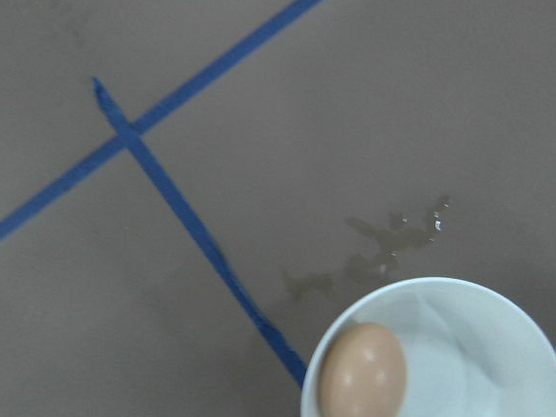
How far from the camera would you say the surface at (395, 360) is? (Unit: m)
0.227 metres
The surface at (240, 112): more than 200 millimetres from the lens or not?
yep
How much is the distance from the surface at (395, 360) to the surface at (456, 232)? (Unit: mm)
82 millimetres
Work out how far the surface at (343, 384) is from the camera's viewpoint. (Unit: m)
0.219 metres
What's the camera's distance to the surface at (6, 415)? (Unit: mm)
266 millimetres
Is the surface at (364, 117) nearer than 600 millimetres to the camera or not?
yep
